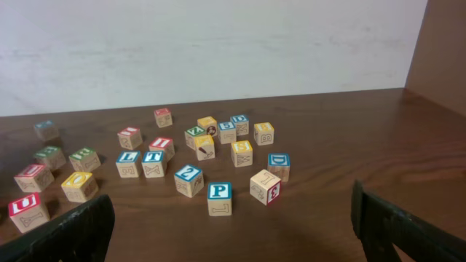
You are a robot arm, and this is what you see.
> Can I get the width of the pale wooden cube at (188, 177)? I need it in centimeters. Round it.
5 centimeters
> Give me the range from the camera to the red-faced cube at (34, 177). I need it in centimeters. Round it.
34 centimeters
> How far away does the pale wooden cube at (188, 177) sit from the point where this was shot? I need it in centimeters. Round it.
32 centimeters
